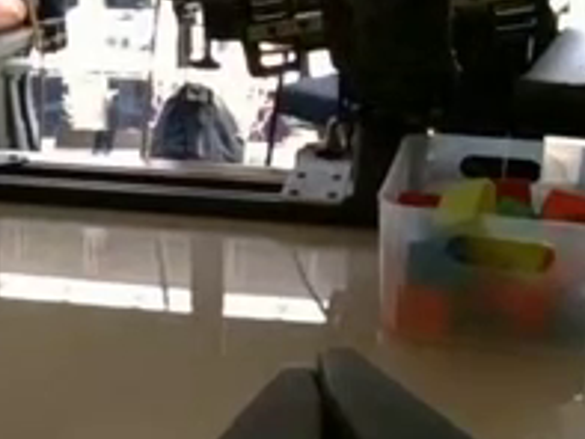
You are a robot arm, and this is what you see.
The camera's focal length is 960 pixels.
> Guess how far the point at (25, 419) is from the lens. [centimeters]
Roughly 46 cm
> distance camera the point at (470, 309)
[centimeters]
Roughly 55 cm
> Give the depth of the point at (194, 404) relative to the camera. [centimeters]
Roughly 48 cm
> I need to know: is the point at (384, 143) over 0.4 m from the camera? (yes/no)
Yes
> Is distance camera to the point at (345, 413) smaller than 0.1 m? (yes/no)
Yes
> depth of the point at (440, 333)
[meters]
Roughly 0.56 m
